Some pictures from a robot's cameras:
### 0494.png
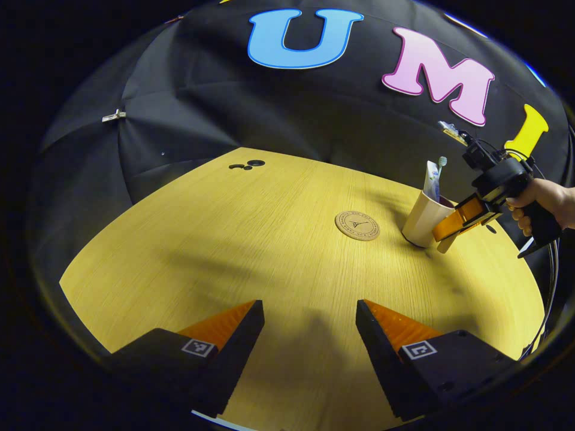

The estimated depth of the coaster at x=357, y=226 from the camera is 0.347 m.
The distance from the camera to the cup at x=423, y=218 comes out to 0.279 m.
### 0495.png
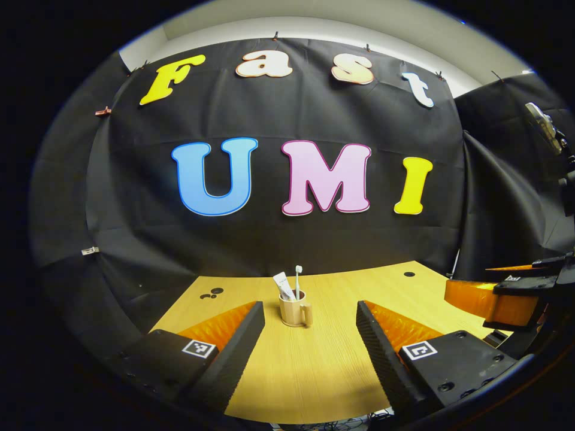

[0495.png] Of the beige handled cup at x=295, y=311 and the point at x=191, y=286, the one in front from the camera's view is the beige handled cup at x=295, y=311.
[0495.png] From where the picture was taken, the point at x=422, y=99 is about 0.625 m away.
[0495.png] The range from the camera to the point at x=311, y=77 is 0.638 m.
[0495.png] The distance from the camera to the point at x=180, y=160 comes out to 0.665 m.
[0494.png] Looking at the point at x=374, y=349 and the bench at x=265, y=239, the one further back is the bench at x=265, y=239.
